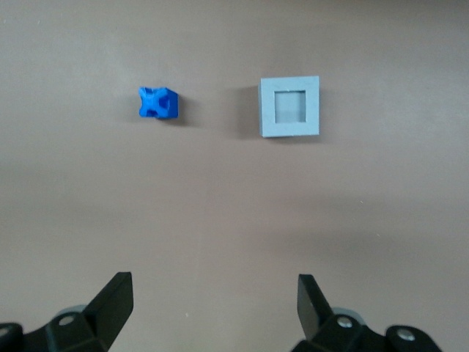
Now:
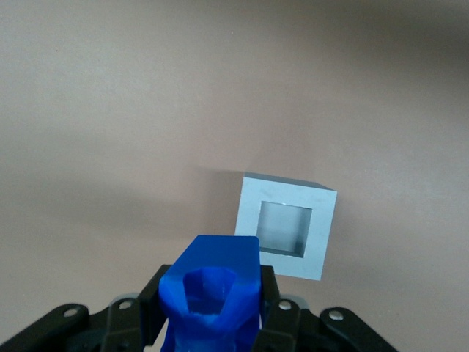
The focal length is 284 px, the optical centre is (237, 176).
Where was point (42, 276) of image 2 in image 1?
[140, 186]
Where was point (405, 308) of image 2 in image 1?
[381, 156]
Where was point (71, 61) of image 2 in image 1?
[128, 36]
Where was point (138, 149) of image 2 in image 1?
[185, 86]
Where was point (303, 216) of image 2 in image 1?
[301, 98]
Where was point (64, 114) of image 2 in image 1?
[131, 73]
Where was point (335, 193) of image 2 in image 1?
[318, 77]
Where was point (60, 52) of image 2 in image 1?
[119, 31]
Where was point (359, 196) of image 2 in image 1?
[336, 86]
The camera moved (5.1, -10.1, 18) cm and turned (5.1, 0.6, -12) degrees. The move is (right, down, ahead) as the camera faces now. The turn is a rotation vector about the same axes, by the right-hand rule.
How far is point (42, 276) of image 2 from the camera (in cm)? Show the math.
In image 1: (140, 186)
Lens distortion: small
Without the rotation = (140, 186) rotated by (-5.1, -0.6, 12) degrees = (134, 190)
Shift in x = 134 - 42 = 92 px
Pixels from centre = 134 - 237 = -103 px
Depth = (focal length * move right - pixels from centre * move ahead) / shift = (284 * 5.1 - (-103) * 18) / 92 = (1448.4 - (-1854)) / 92 = 3302.4 / 92 = 35.9 cm
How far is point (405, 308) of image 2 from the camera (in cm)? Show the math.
In image 1: (381, 156)
Lens distortion: small
Without the rotation = (381, 156) rotated by (-5.1, -0.6, 12) degrees = (376, 211)
Shift in y = 211 - 308 = -97 px
Pixels from centre = 211 - 176 = 35 px
Depth = (focal length * move down - pixels from centre * move ahead) / shift = (284 * (-10.1) - 35 * 18) / (-97) = (-2868.4 - 630) / (-97) = -3498.4 / (-97) = 36.1 cm
